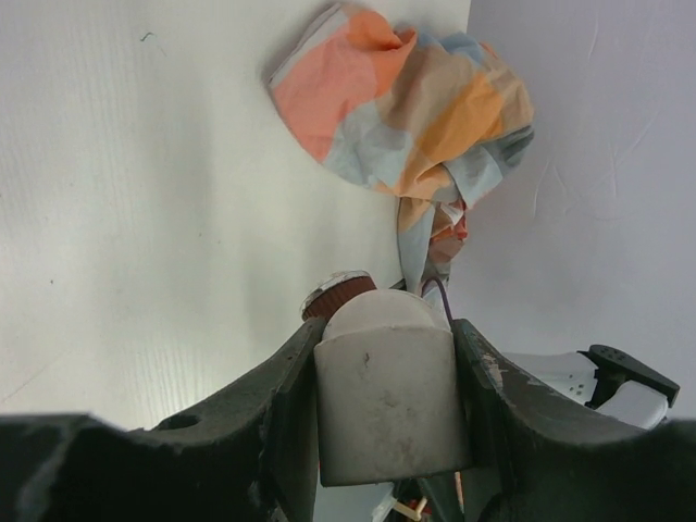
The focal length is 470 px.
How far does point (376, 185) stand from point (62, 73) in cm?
31.3

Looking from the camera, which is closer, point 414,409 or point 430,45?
point 414,409

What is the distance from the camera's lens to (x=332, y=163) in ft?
1.532

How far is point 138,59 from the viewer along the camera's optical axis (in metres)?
0.290

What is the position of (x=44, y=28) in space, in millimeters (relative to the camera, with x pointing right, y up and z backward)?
(-150, 115, -248)

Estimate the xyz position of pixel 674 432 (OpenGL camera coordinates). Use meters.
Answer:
(0.024, -0.013, -0.032)

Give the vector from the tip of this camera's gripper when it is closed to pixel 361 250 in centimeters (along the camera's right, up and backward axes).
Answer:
(0.5, 3.2, -43.3)

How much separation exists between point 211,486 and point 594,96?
759mm

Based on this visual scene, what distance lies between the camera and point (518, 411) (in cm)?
7.3

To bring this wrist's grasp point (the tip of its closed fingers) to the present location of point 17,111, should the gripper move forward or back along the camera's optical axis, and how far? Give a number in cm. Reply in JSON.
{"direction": "forward", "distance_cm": 10.1}

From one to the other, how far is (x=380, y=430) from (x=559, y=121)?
2.355 ft

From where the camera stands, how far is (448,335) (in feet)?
0.380

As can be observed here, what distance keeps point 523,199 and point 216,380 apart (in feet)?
1.870

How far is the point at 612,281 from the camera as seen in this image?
72.6cm

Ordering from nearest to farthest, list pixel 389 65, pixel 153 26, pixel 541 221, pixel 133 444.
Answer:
1. pixel 133 444
2. pixel 153 26
3. pixel 389 65
4. pixel 541 221

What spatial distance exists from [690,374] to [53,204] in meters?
0.863

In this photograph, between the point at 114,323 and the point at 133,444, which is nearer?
the point at 133,444

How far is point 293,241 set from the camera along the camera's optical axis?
46.4cm

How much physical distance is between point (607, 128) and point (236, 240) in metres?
0.571

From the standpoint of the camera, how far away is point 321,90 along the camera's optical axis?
0.406 meters

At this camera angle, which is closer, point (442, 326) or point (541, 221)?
point (442, 326)

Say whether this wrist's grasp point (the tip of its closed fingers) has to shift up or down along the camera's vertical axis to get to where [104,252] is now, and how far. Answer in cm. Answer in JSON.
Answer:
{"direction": "up", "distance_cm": 2.4}

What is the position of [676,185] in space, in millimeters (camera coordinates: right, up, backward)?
(476, 110, -632)

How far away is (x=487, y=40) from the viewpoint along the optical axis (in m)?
0.714

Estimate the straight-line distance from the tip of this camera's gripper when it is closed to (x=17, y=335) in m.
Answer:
0.238

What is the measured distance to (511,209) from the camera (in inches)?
30.79

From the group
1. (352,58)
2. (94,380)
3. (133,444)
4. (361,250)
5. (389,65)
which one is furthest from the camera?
(361,250)
